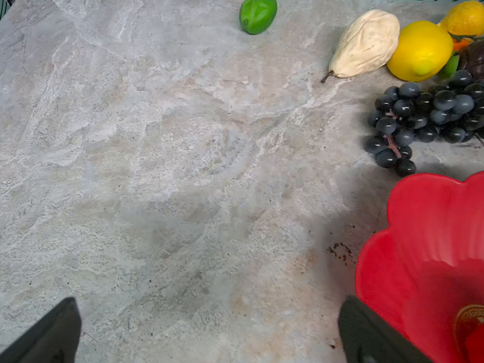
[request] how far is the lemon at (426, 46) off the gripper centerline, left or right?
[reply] right by 10.9 in
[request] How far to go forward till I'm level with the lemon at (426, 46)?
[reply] approx. 11.9 in
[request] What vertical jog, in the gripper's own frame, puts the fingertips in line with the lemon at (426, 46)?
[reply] up by 1.8 in
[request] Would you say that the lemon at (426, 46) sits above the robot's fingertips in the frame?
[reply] yes
